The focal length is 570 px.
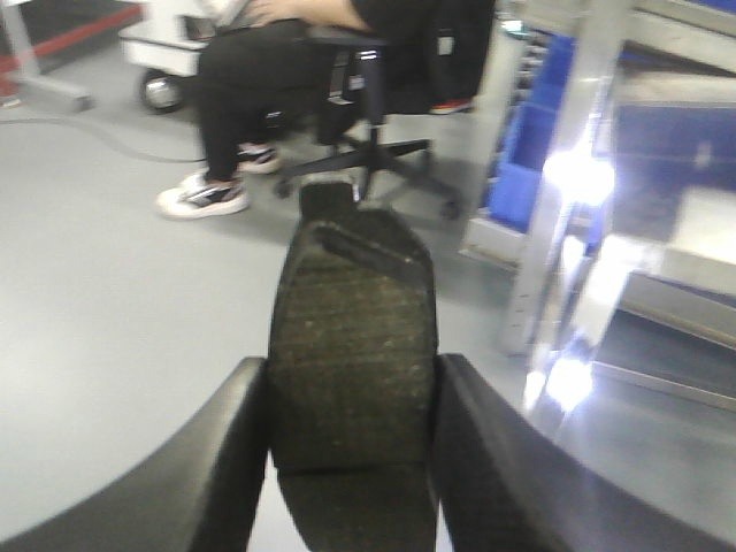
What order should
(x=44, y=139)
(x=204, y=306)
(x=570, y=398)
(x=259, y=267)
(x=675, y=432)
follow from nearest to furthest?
(x=570, y=398), (x=675, y=432), (x=204, y=306), (x=259, y=267), (x=44, y=139)

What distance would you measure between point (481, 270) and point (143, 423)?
1046 mm

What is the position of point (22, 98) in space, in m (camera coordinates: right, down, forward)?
(-1.462, -0.676, 2.529)

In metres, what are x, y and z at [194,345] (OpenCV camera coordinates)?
(-0.409, 0.243, 1.467)

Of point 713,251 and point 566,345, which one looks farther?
point 566,345

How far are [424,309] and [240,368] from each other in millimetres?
38

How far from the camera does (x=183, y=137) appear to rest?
2.332 metres

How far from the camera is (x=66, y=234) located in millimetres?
1813

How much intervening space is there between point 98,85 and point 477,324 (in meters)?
2.110

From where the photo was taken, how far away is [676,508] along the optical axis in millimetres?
1188

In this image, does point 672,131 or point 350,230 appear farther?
point 672,131

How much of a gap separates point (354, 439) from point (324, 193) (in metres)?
0.050

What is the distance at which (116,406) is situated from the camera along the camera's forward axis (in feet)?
4.314

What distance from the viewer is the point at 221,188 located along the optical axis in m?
1.886

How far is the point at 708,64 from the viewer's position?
0.854m

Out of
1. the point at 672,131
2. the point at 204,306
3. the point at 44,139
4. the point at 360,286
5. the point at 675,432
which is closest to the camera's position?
the point at 360,286

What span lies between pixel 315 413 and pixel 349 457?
0.011m

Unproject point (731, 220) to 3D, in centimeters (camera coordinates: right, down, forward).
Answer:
(39.6, -3.3, 59.9)

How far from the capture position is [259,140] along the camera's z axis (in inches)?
84.07

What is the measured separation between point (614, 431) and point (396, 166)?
108.8cm

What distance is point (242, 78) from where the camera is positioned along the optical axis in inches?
62.42

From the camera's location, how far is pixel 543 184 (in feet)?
3.685

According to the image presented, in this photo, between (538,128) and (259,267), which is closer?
(538,128)
